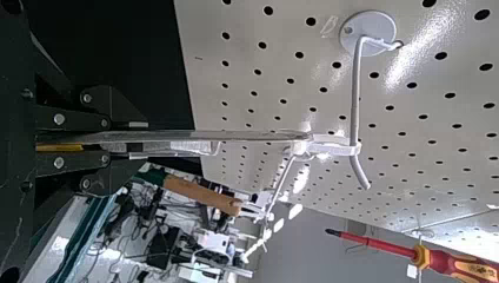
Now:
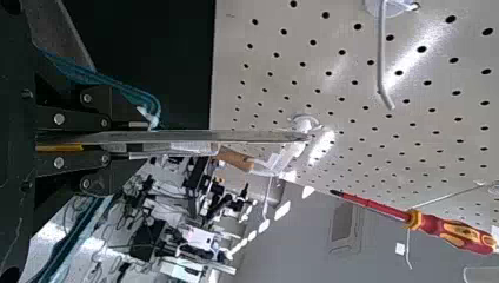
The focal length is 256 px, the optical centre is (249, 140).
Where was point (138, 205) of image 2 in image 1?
[150, 216]
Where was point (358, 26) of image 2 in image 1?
[337, 64]
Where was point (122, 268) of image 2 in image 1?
[141, 276]
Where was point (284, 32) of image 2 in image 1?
[258, 72]
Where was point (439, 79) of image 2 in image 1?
[435, 113]
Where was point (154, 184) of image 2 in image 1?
[164, 194]
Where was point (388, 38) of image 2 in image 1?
[373, 75]
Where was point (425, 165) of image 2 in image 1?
[431, 191]
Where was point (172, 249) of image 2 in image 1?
[187, 256]
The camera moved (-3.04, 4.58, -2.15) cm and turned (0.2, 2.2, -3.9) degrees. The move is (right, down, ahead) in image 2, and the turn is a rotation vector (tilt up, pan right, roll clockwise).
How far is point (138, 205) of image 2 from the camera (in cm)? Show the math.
Match in image 1: (150, 216)
Lens distortion: small
Without the rotation = (150, 216) rotated by (-0.2, -2.2, 3.9) degrees = (133, 211)
Shift in y = 211 - 205 = 6 px, too small to triangulate
Depth by eye ~ 210.2 cm
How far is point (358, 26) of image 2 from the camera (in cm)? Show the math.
Match in image 1: (337, 64)
Lens distortion: small
Without the rotation = (337, 64) rotated by (-0.2, -2.2, 3.9) degrees = (331, 72)
Shift in y = 72 - 26 = 46 px
Pixels from centre = 72 - 140 = -68 px
Depth = (focal length * move down - pixels from centre * move ahead) / shift = (256 * 4.58 - (-68) * (-2.15)) / 46 = (1172.48 - 146.2) / 46 = 1026.28 / 46 = 22.3 cm
